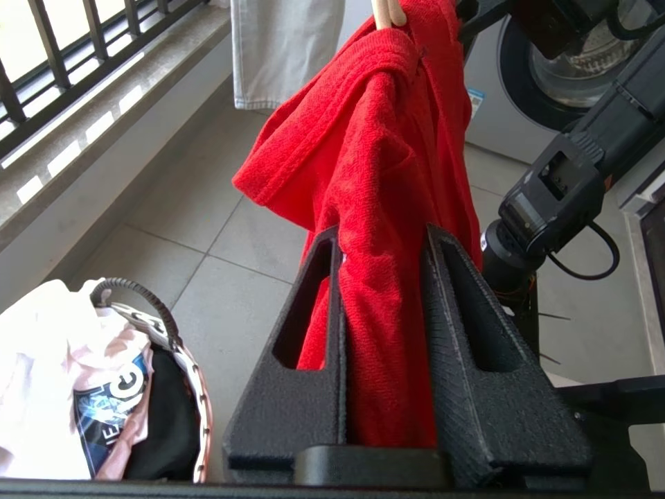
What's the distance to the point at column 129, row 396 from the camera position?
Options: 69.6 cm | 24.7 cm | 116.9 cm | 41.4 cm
69.6 cm
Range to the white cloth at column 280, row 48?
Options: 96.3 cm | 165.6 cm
96.3 cm
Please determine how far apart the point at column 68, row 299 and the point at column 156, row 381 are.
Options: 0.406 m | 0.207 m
0.207 m
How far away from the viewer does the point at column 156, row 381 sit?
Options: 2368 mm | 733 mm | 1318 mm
733 mm
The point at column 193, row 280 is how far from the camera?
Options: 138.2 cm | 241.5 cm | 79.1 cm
138.2 cm
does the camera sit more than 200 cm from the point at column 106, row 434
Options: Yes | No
No
